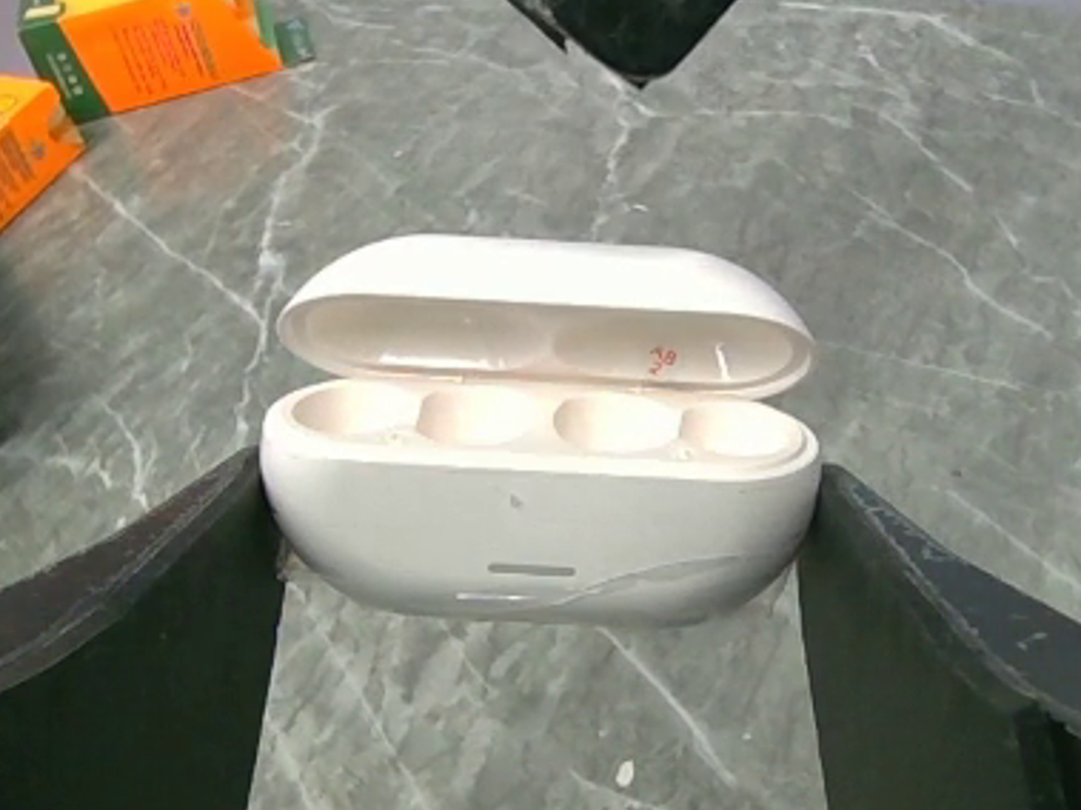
**Question:** Which would need the smaller protective sleeve, the orange carton near x=166, y=24 or the white charging case near x=540, y=443? Answer in JSON.
**Answer:** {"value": "the white charging case"}

**Question:** Is the orange carton near x=166, y=24 less likely than the white charging case near x=540, y=443 to fit entirely within the robot hand? Answer in JSON.
**Answer:** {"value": "yes"}

**Question:** Turning the camera which way, left or right, would succeed in moving the orange carton near x=166, y=24 toward the centre of the frame? Answer in JSON.
**Answer:** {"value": "left"}

